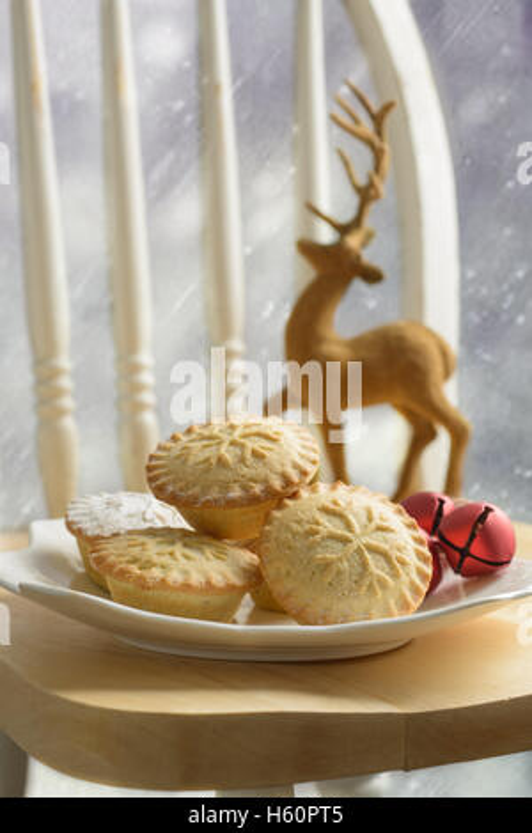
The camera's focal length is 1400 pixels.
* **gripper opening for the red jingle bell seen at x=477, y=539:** 1.1 inches
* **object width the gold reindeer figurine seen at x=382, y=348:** 3.0 inches
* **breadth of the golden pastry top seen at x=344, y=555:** 2.4 inches
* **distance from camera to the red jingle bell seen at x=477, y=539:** 20.4 inches
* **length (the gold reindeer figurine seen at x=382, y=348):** 8.5 inches
